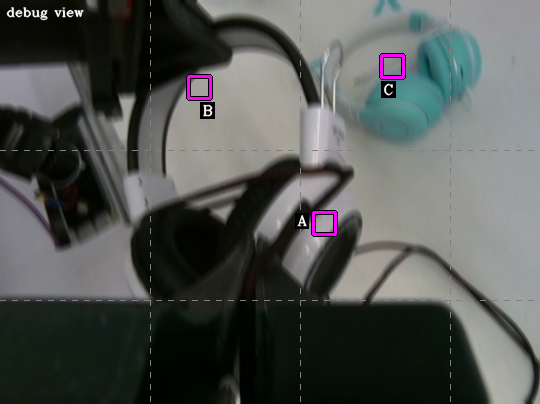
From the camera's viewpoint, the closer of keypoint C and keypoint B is keypoint C.
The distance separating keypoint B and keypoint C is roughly twenty-nine centimetres.
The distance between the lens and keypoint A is seventeen centimetres.
